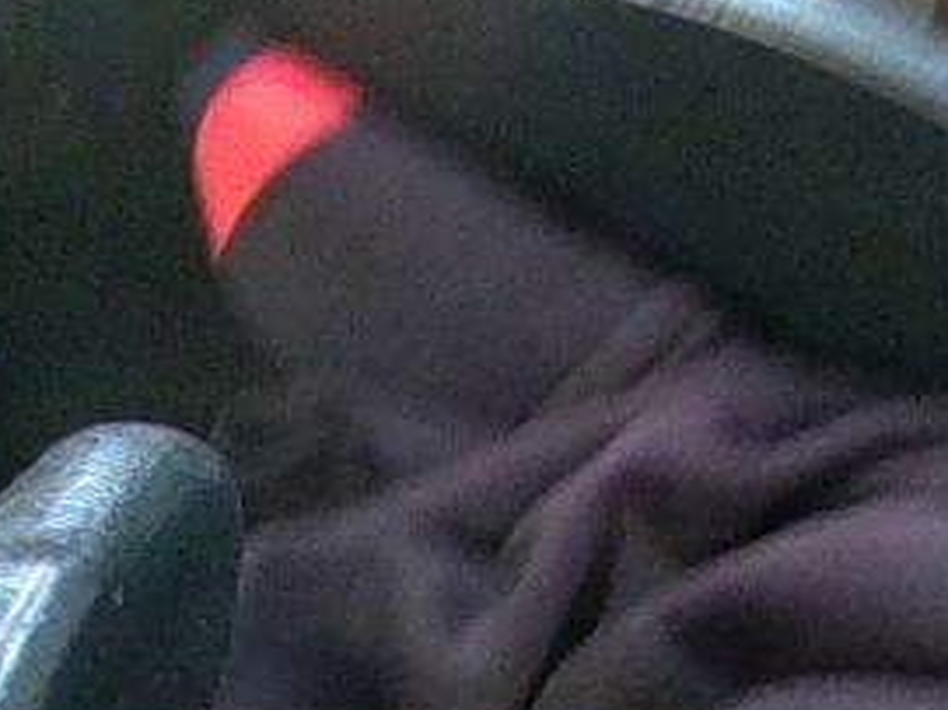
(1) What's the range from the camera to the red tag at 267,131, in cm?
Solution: Along the camera's viewing axis, the red tag at 267,131 is 22.0 centimetres out.
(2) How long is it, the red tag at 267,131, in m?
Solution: The estimate for the length of the red tag at 267,131 is 0.029 metres.
